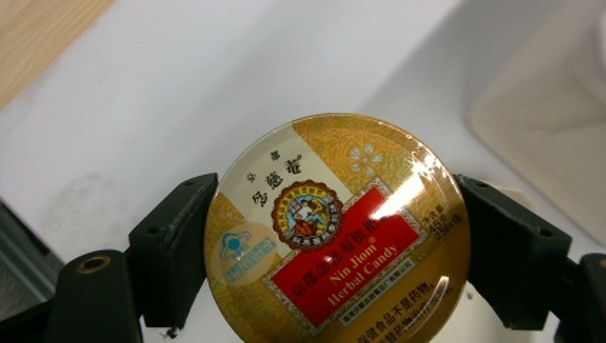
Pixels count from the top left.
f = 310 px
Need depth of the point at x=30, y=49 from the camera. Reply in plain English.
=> The camera sees the point at x=30, y=49 at a depth of 24.1 centimeters.
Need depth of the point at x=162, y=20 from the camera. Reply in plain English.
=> The camera sees the point at x=162, y=20 at a depth of 25.4 centimeters.
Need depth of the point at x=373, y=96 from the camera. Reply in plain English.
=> The camera sees the point at x=373, y=96 at a depth of 24.9 centimeters.
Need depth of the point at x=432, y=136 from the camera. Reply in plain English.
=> The camera sees the point at x=432, y=136 at a depth of 24.6 centimeters.
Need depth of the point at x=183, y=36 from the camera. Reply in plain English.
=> The camera sees the point at x=183, y=36 at a depth of 25.4 centimeters.
